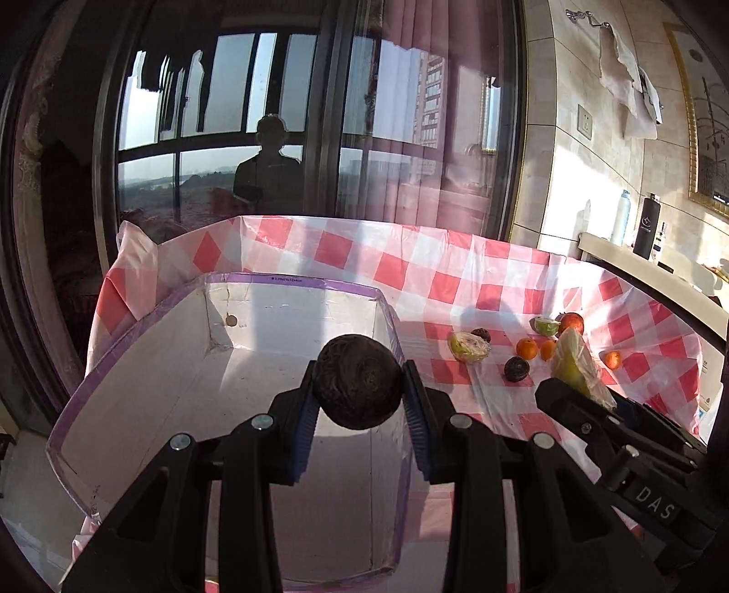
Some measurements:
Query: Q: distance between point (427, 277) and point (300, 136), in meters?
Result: Approx. 0.394 m.
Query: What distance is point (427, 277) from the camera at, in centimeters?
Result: Approx. 52.5 cm.
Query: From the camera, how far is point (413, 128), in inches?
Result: Approx. 23.2 in.
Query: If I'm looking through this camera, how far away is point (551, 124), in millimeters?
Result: Approx. 506 mm.
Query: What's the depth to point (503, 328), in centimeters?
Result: Approx. 52.8 cm.
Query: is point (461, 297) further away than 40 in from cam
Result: Nope.
